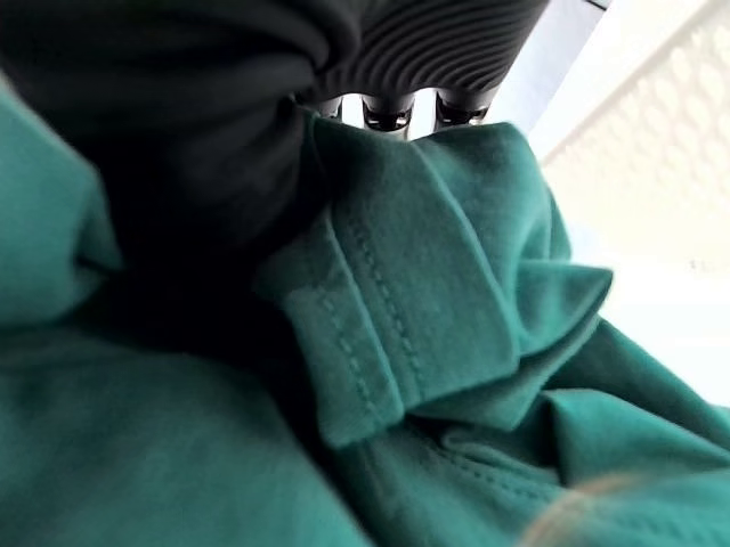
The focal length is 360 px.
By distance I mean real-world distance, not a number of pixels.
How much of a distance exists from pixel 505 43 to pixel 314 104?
5.3 centimetres

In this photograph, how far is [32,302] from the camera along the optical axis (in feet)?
0.203

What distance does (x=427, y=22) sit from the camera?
3.09 inches

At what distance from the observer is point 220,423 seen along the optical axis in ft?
0.222

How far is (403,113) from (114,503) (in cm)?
12.6

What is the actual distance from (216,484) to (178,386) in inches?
1.05

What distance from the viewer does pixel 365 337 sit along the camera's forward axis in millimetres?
73

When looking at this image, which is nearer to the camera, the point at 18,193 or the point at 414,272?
the point at 18,193

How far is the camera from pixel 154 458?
0.065 metres

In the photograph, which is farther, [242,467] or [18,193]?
[242,467]

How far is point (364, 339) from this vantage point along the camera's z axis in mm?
73

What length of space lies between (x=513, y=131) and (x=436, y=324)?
0.172 ft

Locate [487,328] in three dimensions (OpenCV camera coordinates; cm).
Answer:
(2.9, 0.8, 7.4)

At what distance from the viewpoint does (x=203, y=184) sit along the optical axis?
72 mm

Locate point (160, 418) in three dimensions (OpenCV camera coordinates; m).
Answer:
(-0.034, 0.023, 0.065)

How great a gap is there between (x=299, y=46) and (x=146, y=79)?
0.028 metres

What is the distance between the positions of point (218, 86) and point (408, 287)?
0.051 metres

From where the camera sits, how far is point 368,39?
0.287 ft

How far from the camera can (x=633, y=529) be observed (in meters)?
0.076

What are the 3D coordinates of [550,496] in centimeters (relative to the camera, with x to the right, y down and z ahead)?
(4.6, 4.7, 8.1)
